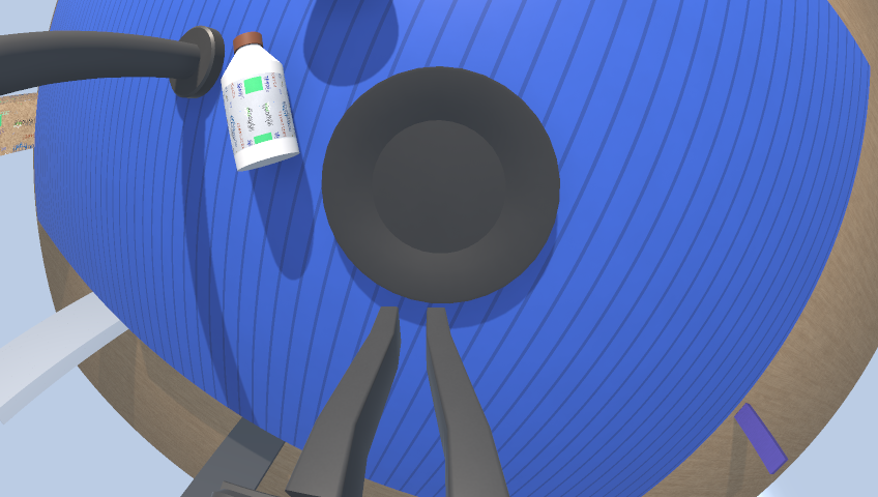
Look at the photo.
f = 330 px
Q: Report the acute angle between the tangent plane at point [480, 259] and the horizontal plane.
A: 19°
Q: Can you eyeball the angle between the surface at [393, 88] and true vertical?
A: 73°
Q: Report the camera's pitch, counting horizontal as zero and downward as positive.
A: 70°
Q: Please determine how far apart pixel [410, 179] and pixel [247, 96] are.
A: 17 cm
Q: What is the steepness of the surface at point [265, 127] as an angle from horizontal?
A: 44°
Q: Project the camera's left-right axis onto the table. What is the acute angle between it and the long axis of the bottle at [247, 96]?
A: 78°
